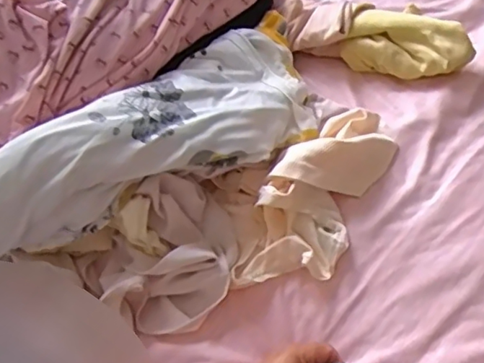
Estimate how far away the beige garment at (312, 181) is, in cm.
60.2
